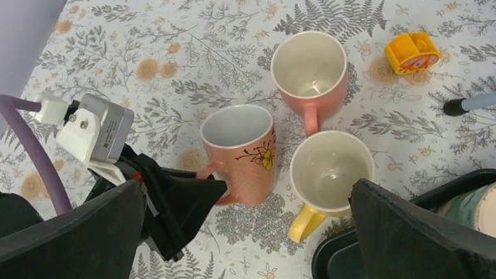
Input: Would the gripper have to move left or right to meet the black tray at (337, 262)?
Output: right
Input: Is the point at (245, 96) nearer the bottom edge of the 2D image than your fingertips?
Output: no
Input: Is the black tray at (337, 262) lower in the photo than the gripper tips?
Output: yes
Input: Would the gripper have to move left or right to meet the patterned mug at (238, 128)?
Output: left
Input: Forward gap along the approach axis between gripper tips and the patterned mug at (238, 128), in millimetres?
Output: 206 mm
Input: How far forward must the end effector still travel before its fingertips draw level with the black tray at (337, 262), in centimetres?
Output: 8 cm
